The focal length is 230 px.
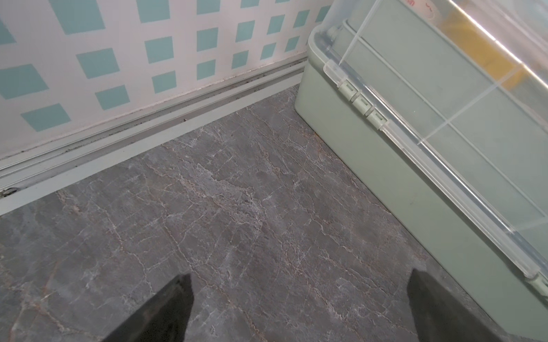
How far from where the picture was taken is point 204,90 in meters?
0.344

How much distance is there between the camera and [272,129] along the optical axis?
1.040 ft

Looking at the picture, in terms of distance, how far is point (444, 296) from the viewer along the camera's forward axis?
0.238 ft

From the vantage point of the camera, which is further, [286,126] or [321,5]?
[321,5]

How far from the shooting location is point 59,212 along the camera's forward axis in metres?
0.224

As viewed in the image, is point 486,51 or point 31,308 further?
point 31,308

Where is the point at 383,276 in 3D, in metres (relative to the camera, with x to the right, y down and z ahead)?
(0.131, 0.117, 0.271)

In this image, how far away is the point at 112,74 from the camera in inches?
10.57

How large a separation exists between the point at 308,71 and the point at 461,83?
151 mm

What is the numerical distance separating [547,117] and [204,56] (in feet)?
1.166

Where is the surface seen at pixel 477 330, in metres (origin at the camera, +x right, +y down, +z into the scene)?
(0.056, 0.041, 0.060)

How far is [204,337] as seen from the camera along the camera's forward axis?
21.1cm

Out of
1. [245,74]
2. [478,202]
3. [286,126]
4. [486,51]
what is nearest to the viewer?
[486,51]

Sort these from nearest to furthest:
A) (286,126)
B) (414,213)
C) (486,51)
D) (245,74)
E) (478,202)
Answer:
1. (486,51)
2. (478,202)
3. (414,213)
4. (286,126)
5. (245,74)

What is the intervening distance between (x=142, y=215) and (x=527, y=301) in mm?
375

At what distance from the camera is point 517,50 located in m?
0.134

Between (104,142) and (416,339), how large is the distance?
39.4 centimetres

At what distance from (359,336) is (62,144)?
35.5 cm

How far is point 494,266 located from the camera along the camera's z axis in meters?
0.209

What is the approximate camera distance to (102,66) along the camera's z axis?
0.254m

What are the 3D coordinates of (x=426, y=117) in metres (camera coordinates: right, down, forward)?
(0.137, -0.045, 0.193)

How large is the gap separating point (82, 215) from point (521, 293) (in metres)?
0.408

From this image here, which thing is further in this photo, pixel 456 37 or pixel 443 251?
pixel 443 251
